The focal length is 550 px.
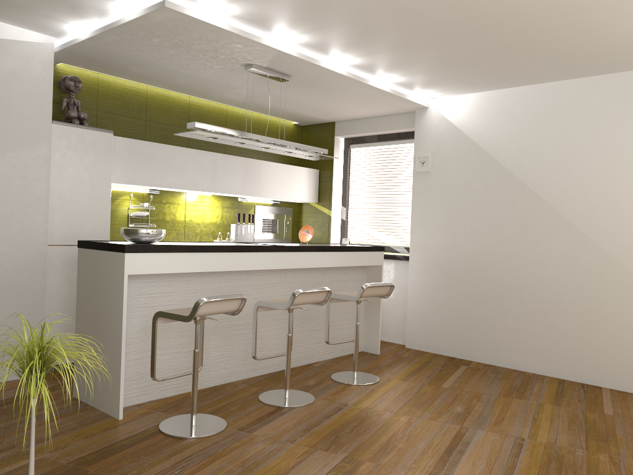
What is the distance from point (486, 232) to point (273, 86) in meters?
2.58

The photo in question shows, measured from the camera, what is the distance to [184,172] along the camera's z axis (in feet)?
18.4

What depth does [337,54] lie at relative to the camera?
4.60 metres

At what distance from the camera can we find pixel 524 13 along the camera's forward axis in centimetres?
360

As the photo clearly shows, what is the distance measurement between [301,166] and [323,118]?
83 cm

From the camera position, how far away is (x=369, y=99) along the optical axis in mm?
5768

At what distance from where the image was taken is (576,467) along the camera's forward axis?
10.2 ft

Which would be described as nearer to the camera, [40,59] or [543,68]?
[40,59]

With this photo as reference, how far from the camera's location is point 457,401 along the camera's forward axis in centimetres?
424

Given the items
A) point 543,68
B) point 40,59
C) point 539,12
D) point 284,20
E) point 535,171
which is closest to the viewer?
point 539,12

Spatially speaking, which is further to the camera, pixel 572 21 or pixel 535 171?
pixel 535 171

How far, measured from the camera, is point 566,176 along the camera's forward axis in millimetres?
5042

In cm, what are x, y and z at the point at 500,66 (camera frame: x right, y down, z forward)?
(159, -148, 474)

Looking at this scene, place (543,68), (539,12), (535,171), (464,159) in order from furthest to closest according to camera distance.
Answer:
1. (464,159)
2. (535,171)
3. (543,68)
4. (539,12)

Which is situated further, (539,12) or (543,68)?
(543,68)

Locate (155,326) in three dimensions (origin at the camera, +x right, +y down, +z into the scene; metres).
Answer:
(-1.00, 0.56, 3.41)

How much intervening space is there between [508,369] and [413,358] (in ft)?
3.03

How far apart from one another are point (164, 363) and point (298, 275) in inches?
60.3

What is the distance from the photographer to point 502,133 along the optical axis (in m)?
5.45

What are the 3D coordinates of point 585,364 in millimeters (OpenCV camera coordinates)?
(2406, 1138, 4911)

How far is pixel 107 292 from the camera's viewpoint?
367 cm

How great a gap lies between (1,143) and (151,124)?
1697 mm

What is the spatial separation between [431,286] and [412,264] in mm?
337
